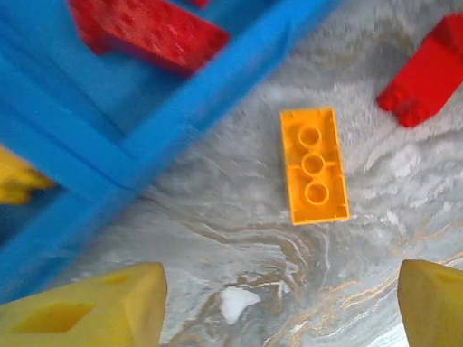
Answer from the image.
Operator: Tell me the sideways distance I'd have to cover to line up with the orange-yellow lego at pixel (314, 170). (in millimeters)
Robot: right: 19
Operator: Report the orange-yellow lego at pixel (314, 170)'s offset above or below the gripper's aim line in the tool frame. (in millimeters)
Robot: down: 24
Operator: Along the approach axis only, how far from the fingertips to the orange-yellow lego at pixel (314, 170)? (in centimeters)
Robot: 10
